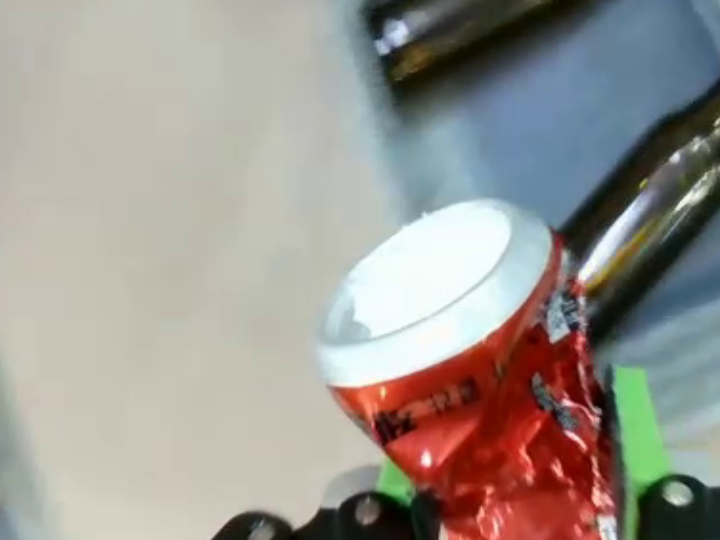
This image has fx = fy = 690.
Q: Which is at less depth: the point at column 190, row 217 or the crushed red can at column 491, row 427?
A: crushed red can at column 491, row 427
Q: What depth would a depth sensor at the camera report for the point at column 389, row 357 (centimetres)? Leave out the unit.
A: 10.7
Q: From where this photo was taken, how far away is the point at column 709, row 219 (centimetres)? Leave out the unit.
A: 31.0
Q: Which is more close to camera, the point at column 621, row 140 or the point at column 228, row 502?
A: point at column 621, row 140
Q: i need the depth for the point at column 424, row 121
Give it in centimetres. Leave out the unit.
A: 37.6
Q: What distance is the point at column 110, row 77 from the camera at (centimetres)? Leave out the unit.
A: 45.1
